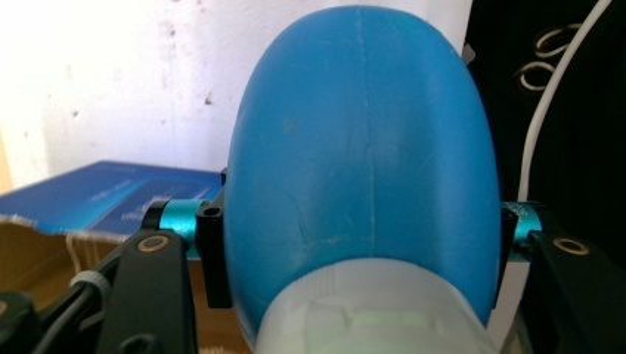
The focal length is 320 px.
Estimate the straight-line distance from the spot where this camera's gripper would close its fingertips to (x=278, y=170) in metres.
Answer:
0.048

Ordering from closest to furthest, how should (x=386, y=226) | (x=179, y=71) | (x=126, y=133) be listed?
1. (x=386, y=226)
2. (x=179, y=71)
3. (x=126, y=133)

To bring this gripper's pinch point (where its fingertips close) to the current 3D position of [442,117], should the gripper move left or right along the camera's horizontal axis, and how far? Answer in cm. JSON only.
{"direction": "right", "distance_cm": 1.9}

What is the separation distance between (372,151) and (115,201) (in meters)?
0.281

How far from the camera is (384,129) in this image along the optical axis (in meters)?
0.068

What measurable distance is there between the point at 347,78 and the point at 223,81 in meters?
0.302

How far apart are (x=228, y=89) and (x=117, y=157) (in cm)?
16.0

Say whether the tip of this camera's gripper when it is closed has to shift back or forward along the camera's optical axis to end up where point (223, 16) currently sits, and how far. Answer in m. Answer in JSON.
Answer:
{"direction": "forward", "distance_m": 0.209}

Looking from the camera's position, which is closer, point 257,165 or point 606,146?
point 257,165

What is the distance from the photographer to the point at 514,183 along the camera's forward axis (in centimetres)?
45.5

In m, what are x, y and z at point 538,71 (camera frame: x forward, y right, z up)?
(0.417, 0.295, 0.139)

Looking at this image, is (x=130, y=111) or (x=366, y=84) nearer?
(x=366, y=84)

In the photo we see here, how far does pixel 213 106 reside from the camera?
1.156 ft

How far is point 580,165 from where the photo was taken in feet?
1.348

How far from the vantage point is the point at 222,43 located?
1.085 ft

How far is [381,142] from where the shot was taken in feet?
0.223

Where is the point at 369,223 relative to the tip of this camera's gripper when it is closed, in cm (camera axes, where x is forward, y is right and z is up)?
(-4.8, 0.2, -0.2)

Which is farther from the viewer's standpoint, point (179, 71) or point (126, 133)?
point (126, 133)

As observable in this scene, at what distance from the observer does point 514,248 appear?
85 millimetres

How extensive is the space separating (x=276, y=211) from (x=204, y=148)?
0.324 m

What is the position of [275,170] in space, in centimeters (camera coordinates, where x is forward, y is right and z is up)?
(7.0, -0.8, 0.1)

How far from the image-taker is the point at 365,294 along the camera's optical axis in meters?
0.055

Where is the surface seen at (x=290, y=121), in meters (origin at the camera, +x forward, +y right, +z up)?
(0.071, -0.005, 0.012)

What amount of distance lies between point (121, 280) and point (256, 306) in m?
0.027

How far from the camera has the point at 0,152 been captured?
382 millimetres

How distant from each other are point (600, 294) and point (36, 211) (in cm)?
32.9

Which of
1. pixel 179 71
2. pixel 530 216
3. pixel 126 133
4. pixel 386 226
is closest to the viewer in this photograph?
pixel 386 226
